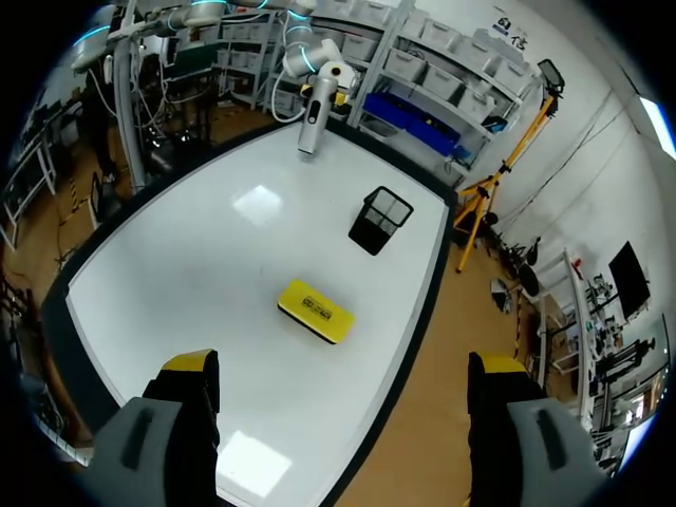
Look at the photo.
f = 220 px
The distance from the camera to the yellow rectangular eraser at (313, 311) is 31 cm.
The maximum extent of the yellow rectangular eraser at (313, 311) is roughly 11 cm.
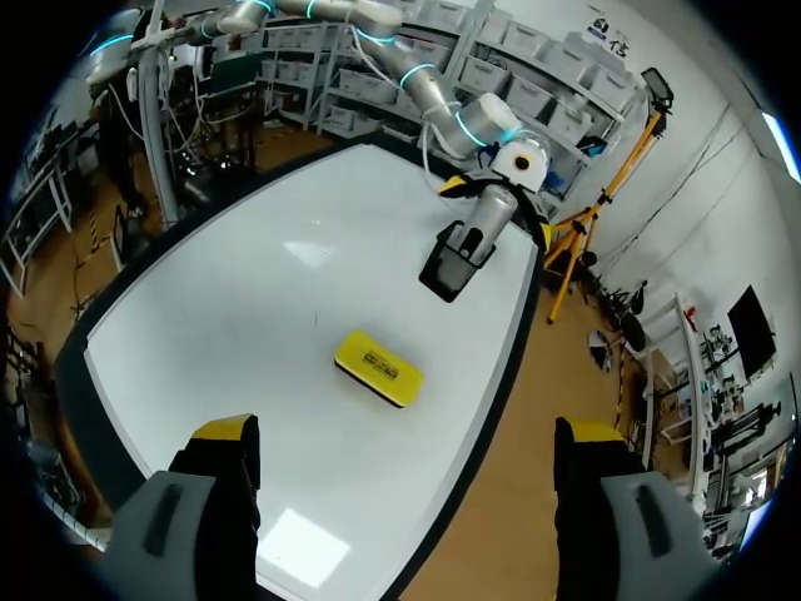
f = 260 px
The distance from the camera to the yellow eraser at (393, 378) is 31 cm.
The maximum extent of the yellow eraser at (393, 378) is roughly 11 cm.
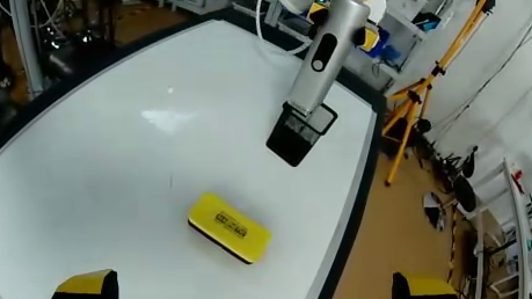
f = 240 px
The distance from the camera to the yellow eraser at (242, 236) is 31 cm.
